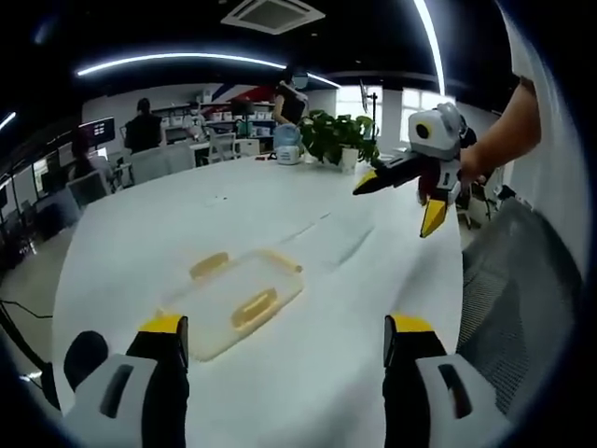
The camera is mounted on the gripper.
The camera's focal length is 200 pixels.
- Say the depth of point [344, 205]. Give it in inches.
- 19.8 inches
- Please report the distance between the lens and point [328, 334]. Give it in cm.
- 18.8 centimeters
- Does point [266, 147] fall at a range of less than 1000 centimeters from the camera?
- yes
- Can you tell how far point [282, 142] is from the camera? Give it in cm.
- 94.6 centimeters
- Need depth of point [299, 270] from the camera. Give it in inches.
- 10.9 inches
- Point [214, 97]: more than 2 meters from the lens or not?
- yes
